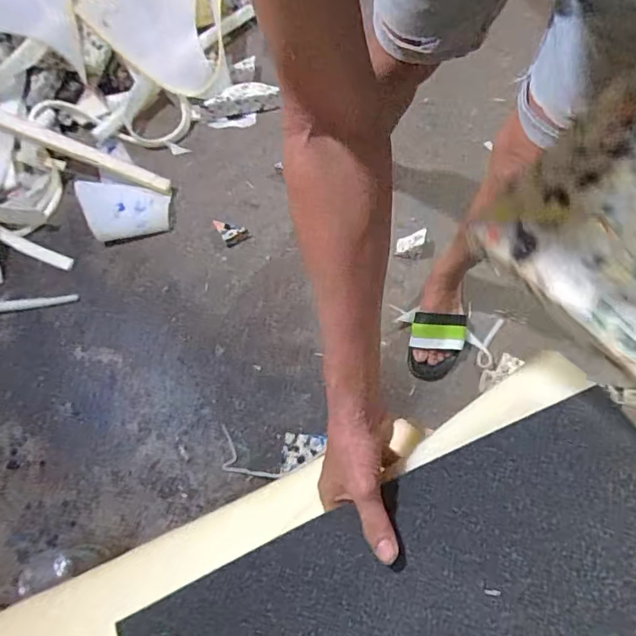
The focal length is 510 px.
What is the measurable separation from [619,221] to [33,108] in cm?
138.1

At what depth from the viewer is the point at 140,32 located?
4.308 ft

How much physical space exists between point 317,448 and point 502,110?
94.9 cm

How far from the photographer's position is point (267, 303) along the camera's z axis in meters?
1.120

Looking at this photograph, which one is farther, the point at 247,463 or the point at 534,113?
the point at 247,463

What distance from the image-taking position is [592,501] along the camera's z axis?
439 mm

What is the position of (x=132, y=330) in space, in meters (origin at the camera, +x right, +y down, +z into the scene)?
(-0.395, 0.027, 1.125)

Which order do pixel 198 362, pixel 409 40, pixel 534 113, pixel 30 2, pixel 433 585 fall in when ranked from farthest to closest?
pixel 30 2 > pixel 198 362 > pixel 409 40 > pixel 534 113 > pixel 433 585

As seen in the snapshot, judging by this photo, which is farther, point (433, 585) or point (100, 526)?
point (100, 526)

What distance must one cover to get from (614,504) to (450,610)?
0.568 ft

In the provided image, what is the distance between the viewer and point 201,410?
1.042m

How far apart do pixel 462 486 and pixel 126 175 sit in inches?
44.06

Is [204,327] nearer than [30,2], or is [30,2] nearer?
[204,327]

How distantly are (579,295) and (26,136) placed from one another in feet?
4.424

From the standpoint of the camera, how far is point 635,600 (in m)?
0.383

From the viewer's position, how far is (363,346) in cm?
42.8

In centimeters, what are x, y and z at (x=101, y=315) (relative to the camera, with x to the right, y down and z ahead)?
(-46.5, -0.6, 113.7)

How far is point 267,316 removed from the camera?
1108mm

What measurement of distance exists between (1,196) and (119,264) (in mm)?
338

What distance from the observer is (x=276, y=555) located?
17.14 inches

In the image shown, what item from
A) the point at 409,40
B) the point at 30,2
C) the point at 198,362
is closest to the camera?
the point at 409,40

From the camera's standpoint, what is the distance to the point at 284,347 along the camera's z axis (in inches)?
42.34

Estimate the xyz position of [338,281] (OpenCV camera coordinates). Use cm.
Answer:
(1.7, -3.0, 40.9)
